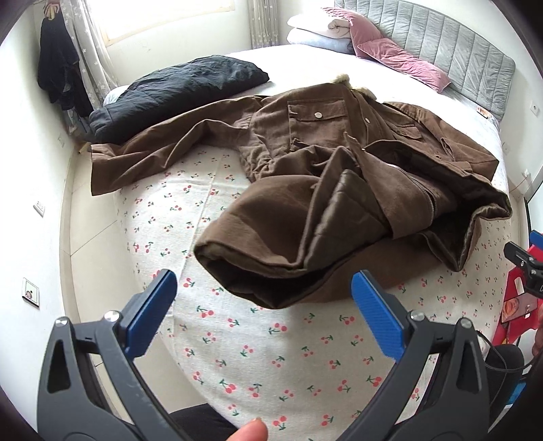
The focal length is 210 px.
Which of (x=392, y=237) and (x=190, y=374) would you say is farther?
(x=392, y=237)

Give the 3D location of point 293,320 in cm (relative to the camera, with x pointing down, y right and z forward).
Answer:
(10.8, 3.0, 19.0)

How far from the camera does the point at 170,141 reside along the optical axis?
37.5 cm

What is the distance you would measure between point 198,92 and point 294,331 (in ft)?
1.835

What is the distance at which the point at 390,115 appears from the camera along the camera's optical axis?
43.1cm

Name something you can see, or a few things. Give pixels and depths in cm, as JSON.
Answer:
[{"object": "black garment", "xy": [176, 88], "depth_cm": 43.4}, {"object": "large brown jacket", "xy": [339, 183], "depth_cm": 16.6}, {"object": "cherry-print cover", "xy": [258, 339], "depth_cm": 17.7}]

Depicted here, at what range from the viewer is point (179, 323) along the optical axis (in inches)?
7.33

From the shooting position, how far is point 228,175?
33.2cm

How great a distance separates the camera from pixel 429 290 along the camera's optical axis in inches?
7.59

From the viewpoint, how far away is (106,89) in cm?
109.6

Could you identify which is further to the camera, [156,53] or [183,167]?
[156,53]

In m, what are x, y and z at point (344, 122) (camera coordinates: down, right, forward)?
(-0.179, 0.160, 0.363)

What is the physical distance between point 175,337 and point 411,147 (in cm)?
38.9

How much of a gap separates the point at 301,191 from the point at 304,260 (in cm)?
6.6

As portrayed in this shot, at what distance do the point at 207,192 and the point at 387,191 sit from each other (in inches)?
9.59

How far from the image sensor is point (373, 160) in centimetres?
23.4

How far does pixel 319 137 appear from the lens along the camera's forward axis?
14.36 inches

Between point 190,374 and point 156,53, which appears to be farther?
point 156,53
